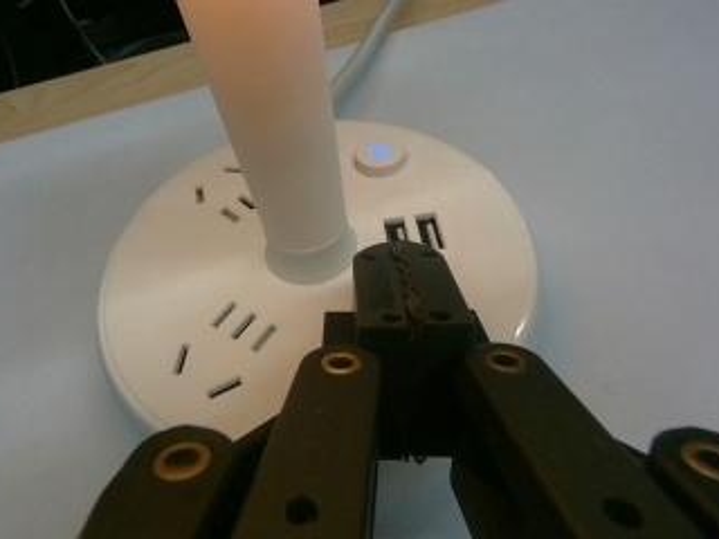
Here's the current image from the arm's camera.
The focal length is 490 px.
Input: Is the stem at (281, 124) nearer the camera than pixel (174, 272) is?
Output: yes
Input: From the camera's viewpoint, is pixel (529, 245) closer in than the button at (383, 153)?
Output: yes
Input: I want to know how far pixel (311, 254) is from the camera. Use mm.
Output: It's about 119 millimeters away.
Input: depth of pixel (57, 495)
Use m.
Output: I'd estimate 0.126 meters.
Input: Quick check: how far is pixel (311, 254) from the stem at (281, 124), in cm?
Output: They're about 3.7 centimeters apart.
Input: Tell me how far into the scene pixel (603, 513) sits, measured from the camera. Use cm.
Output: Maybe 4.8 centimeters.
